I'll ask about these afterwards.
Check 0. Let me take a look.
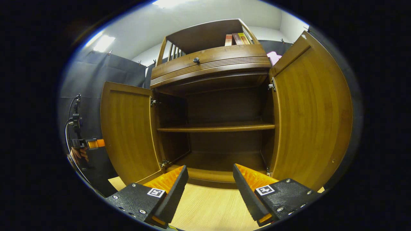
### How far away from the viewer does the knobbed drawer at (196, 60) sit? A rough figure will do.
roughly 37cm

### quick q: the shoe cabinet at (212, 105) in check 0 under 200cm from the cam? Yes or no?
yes

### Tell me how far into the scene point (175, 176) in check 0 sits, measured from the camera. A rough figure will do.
roughly 11cm

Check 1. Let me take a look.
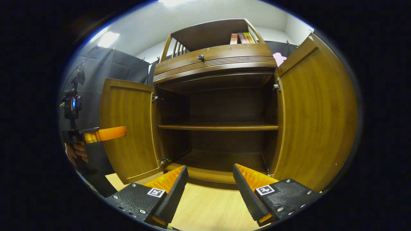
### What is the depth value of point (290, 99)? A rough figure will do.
roughly 21cm

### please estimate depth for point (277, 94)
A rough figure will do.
roughly 31cm

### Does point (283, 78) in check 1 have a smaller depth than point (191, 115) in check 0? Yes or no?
yes

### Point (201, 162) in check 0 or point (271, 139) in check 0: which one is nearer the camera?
point (271, 139) in check 0

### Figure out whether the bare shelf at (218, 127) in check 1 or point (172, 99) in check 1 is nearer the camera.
the bare shelf at (218, 127) in check 1

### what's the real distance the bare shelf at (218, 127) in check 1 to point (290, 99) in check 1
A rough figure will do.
roughly 27cm

